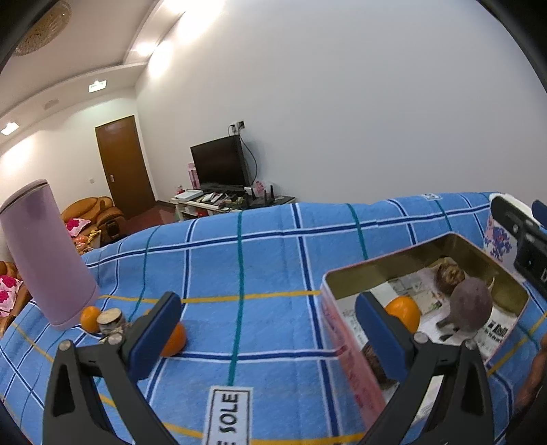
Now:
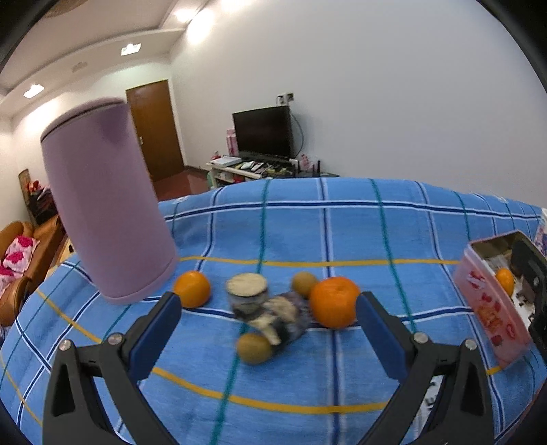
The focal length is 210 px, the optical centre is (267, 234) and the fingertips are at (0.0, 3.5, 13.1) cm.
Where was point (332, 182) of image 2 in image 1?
[201, 223]
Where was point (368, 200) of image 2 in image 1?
[229, 235]
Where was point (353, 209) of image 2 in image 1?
[212, 247]
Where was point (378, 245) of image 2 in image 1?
[232, 281]
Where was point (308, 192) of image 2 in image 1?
[180, 235]
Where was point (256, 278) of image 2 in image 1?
[117, 311]
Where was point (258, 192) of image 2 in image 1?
[146, 239]
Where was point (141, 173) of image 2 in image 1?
[61, 236]
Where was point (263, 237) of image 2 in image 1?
[144, 278]
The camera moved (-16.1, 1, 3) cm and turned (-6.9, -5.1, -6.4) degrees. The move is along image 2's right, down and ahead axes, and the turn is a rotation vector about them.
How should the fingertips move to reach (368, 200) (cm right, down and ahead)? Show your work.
Same point in image 1: (229, 235)
Lens distortion: too large to triangulate
Depth by eye ≈ 25.5 cm
Right of the camera ≈ 13.5 cm
Down from the camera ≈ -4.6 cm
From the fingertips = (right, down, depth) - fingertips = (13.5, -4.6, 25.5) - (0.0, 3.5, 13.1) = (13.5, -8.1, 12.4) cm
Between the fingers? no
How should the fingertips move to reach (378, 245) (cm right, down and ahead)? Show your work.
Same point in image 1: (232, 281)
Lens distortion: too large to triangulate
Depth by eye ≈ 23.0 cm
Right of the camera ≈ 13.5 cm
Down from the camera ≈ 1.4 cm
From the fingertips = (right, down, depth) - fingertips = (13.5, 1.4, 23.0) - (0.0, 3.5, 13.1) = (13.5, -2.1, 9.9) cm
Between the fingers? no
